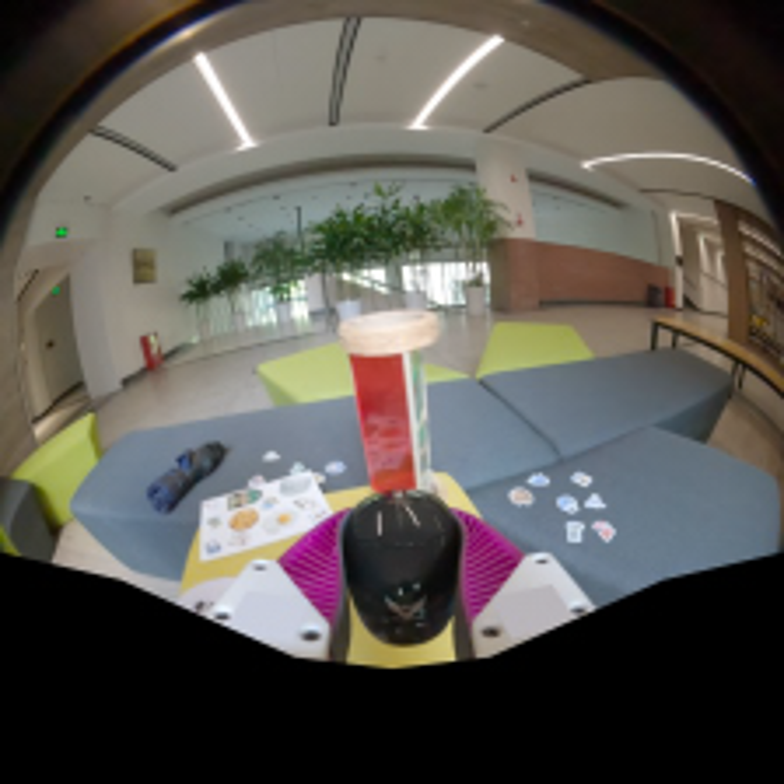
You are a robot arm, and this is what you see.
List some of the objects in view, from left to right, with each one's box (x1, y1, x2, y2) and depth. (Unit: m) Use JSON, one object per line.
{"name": "green potted plant", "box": [178, 270, 214, 343], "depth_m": 5.136}
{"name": "green potted plant", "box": [210, 259, 248, 332], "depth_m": 5.279}
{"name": "green potted plant", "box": [252, 231, 312, 322], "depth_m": 5.339}
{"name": "green ottoman", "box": [256, 343, 466, 406], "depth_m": 1.137}
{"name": "green potted plant", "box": [308, 206, 371, 318], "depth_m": 3.486}
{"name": "red canister", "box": [340, 312, 438, 494], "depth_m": 0.281}
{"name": "green potted plant", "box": [402, 200, 441, 308], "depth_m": 3.641}
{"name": "green potted plant", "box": [438, 186, 511, 315], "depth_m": 3.632}
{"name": "green ottoman", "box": [476, 322, 595, 378], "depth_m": 1.259}
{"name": "small white sticker", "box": [508, 486, 536, 508], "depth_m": 0.447}
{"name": "small white sticker", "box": [567, 522, 584, 542], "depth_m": 0.352}

